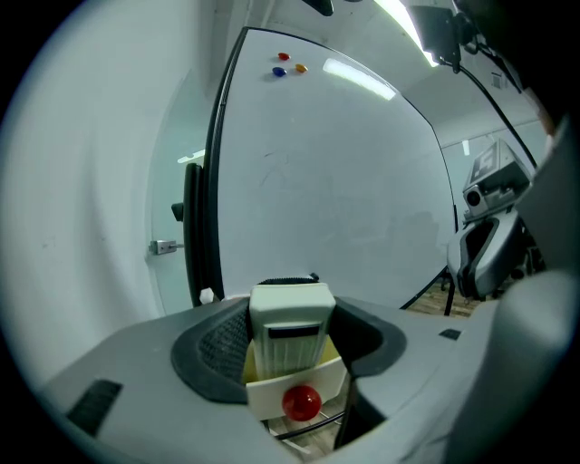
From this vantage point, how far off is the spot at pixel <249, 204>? I'd say 6.6 inches.
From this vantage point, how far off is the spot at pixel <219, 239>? I'd say 6.1 inches.
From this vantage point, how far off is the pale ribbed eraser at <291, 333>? I'd say 2.8 inches.
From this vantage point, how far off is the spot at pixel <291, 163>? I'd say 7.3 inches.
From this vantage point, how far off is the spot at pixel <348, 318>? I'd say 2.5 inches.
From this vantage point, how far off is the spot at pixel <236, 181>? I'd say 6.4 inches.
